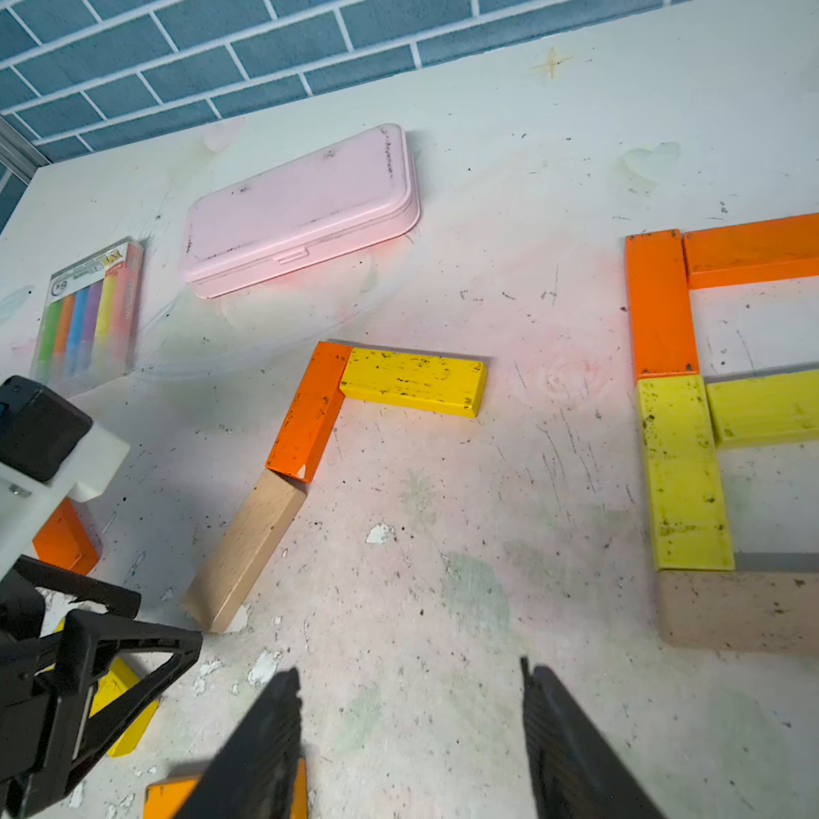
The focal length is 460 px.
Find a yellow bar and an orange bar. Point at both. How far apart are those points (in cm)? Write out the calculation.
Yellow bar: pixel (404, 379), depth ~ 28.5 cm
Orange bar: pixel (654, 251), depth ~ 26.4 cm
Offset across the image ~ 15.8 cm
Depth offset = 28.5 - 26.4 = 2.1 cm
Distance = sqrt(offset across the image**2 + depth offset**2) = sqrt(15.8**2 + 2.1**2) = 15.9 cm
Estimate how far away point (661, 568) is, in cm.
20.6
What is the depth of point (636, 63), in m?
0.344
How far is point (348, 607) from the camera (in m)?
0.256
